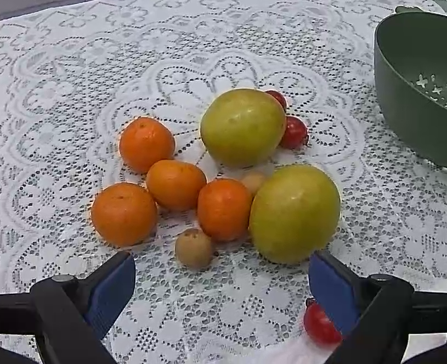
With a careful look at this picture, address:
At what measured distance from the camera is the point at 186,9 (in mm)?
540

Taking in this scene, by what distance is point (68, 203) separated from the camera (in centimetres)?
32.5

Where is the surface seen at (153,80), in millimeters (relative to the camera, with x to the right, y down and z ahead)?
(-77, -110, 432)

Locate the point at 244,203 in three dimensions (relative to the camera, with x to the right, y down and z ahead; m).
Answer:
(0.015, 0.015, 0.281)

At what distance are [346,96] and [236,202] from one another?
0.681ft

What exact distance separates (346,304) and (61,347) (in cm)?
7.5

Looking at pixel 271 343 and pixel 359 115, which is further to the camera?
pixel 359 115

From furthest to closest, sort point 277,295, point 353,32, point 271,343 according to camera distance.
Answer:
point 353,32 > point 277,295 > point 271,343

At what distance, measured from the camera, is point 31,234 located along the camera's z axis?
0.30 meters

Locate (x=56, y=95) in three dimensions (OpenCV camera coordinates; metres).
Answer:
(-0.184, -0.093, 0.418)

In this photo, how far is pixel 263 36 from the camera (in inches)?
19.41

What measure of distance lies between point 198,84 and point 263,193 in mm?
197

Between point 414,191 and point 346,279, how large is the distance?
0.848ft

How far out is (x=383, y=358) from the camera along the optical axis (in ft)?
0.23

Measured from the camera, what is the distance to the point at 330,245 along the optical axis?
302mm

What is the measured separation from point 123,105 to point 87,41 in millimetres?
154

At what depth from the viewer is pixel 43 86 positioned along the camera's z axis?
16.84 inches

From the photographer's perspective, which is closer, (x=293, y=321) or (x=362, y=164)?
(x=293, y=321)

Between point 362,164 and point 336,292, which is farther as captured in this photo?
point 362,164

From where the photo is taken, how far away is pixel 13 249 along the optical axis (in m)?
0.29

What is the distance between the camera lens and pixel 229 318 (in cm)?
26.4

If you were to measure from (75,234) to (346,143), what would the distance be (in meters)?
0.25

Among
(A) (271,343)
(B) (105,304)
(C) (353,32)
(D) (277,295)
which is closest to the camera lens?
(B) (105,304)
